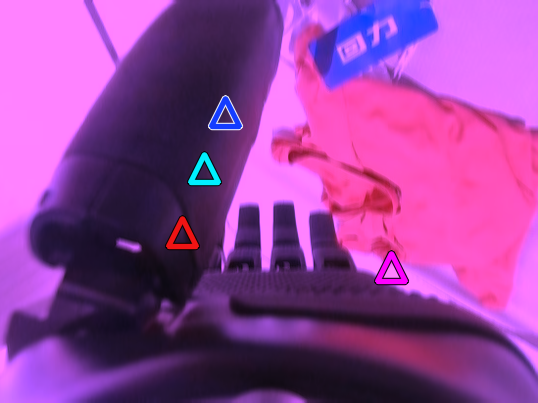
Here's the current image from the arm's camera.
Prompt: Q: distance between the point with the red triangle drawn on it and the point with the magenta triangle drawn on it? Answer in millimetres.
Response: 540 mm

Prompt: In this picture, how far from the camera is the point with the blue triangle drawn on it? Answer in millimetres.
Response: 62 mm

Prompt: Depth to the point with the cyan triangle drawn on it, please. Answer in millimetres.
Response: 56 mm

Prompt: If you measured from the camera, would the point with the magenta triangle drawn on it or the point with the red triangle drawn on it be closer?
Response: The point with the red triangle drawn on it

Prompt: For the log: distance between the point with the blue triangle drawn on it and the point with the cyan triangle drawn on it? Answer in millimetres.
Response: 14 mm

